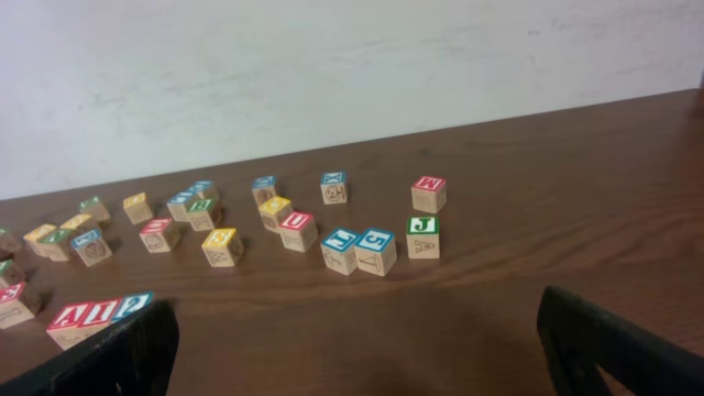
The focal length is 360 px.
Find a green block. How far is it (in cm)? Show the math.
Position in the image: (421, 224)
Edges: (407, 225), (438, 225)
Size in pixels = 438 - 407 = 31 px
Real size ~ 2.9 cm
Depth = focal length * real size / size in pixels = 360 * 2.9 / 31 = 33.7 cm
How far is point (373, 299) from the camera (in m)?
0.318
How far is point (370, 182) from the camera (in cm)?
49.7
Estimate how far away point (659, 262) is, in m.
0.300
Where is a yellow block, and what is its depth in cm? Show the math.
Position in the image: (221, 235)
Edges: (205, 238), (234, 236)
Size in pixels = sqrt((234 - 205)**2 + (238 - 236)**2) = 29 px
Real size ~ 3.3 cm
Depth = focal length * real size / size in pixels = 360 * 3.3 / 29 = 41.0 cm
